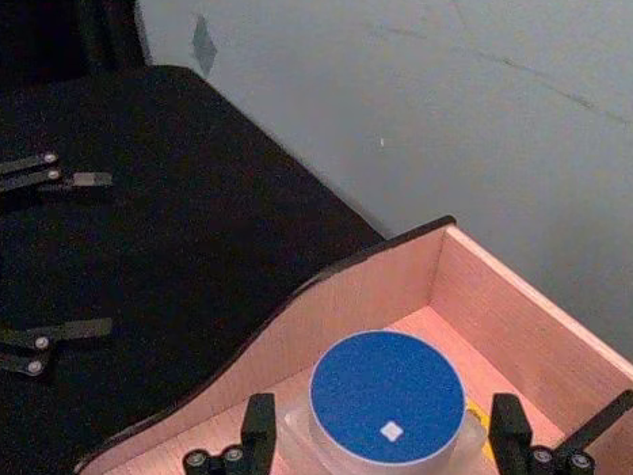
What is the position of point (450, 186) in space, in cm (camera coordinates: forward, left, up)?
(37.6, -9.6, 3.6)

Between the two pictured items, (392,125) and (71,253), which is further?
(71,253)

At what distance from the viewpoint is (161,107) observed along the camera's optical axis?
628mm

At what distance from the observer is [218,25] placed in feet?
1.99

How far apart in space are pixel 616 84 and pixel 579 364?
0.14 meters

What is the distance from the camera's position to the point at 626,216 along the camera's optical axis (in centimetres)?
26.7

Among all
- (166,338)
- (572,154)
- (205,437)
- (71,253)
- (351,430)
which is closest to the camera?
(351,430)

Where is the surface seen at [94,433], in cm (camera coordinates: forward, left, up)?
(31.7, 12.8, -11.4)

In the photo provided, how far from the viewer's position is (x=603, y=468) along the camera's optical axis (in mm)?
211

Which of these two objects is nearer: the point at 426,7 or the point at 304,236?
the point at 426,7

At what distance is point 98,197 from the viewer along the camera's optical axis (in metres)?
0.27

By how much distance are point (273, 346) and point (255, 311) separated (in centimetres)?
16.8

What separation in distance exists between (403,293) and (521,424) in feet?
0.40

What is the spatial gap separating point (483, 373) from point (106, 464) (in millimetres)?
167

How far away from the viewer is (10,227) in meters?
0.46

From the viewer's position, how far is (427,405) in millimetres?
168

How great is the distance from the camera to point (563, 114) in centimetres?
27.8

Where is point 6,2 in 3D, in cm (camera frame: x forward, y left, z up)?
(72.3, 40.1, 30.6)

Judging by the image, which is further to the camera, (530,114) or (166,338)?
(166,338)

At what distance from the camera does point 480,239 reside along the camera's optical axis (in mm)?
369

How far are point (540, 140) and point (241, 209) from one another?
0.27 meters

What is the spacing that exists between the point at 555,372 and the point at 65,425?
27.3 centimetres

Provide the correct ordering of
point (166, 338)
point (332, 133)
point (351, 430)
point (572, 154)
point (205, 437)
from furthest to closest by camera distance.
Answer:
point (332, 133), point (166, 338), point (572, 154), point (205, 437), point (351, 430)
